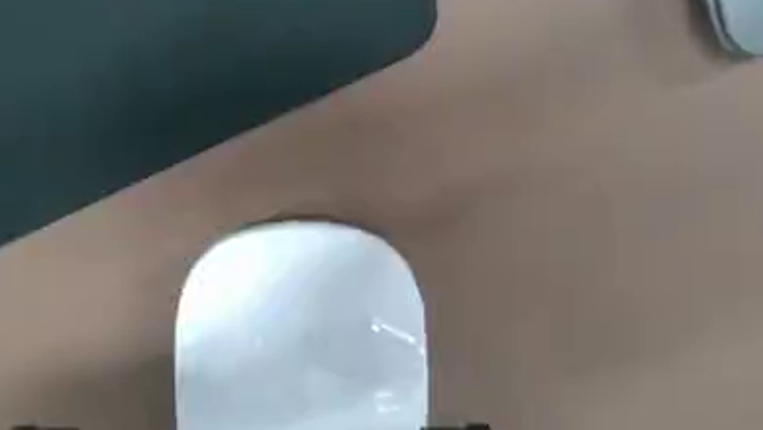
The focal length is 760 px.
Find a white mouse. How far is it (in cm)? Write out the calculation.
Pixel: (301, 317)
Endpoints: (177, 419), (424, 419)
Span in pixels = 424 - 177 = 247 px
True span ≈ 5.9 cm
Distance = focal length · true span / span in pixels = 760 · 5.9 / 247 = 18.2 cm
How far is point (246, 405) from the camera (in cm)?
17.9
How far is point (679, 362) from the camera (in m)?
0.192
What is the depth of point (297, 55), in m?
0.170
